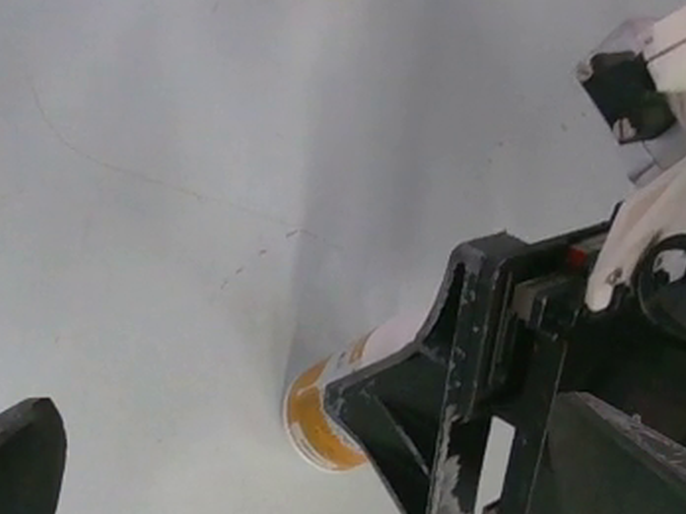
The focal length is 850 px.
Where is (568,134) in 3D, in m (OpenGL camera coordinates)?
(0.139, 0.075, -0.536)

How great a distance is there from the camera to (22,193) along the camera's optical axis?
35.7 cm

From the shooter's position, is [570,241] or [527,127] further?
[527,127]

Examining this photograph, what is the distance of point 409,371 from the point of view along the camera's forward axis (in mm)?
276

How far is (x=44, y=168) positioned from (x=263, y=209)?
10.3cm

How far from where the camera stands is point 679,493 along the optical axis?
9.8 centimetres

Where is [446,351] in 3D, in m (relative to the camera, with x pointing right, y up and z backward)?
(0.030, -0.028, -0.251)

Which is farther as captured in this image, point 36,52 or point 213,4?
point 213,4

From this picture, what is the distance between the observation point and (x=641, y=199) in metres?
0.221

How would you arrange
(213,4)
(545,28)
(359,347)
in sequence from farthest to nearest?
(545,28) > (213,4) > (359,347)

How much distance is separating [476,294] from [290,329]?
17.7 centimetres

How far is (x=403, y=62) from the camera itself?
1.613 feet

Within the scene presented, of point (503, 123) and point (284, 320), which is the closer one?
point (284, 320)

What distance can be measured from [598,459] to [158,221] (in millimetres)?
289

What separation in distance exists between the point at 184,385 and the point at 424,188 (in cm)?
17.8

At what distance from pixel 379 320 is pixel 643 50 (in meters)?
0.229

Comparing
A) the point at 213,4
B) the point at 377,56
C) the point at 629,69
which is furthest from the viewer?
the point at 377,56

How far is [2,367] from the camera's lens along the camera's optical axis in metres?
0.327

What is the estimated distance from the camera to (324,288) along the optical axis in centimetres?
41.1

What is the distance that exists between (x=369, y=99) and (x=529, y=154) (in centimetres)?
10.8

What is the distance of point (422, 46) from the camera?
0.504 meters

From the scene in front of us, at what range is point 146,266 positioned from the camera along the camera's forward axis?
37.2cm

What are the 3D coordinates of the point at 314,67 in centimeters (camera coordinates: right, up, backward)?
(-1.6, 10.0, -45.9)
